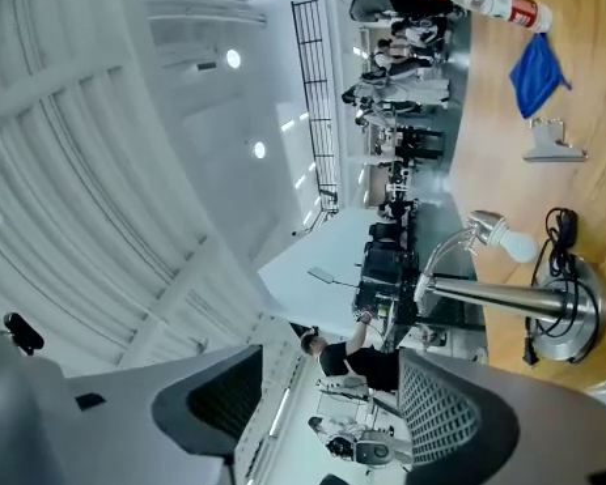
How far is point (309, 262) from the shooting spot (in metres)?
4.25

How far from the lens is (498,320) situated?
0.973 feet

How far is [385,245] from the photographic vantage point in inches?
167.23

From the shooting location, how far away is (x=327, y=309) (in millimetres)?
3196

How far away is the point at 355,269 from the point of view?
12.858 feet

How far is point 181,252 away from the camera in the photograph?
1900mm

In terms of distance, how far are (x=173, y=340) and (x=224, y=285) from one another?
3.023ft

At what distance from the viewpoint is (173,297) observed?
1690 millimetres

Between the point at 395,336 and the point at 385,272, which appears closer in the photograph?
the point at 395,336

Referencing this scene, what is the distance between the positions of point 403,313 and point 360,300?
179.4 cm

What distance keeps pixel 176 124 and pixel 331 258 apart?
3.58 metres

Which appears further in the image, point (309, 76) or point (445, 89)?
point (309, 76)

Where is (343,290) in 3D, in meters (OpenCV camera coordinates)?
(0.727, 0.879, 3.464)

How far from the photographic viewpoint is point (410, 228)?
421.3 centimetres

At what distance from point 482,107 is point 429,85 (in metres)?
2.19

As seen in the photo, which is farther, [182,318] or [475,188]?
[182,318]

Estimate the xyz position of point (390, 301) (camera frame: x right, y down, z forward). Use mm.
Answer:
(921, 622, 1903)

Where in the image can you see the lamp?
(501,302)
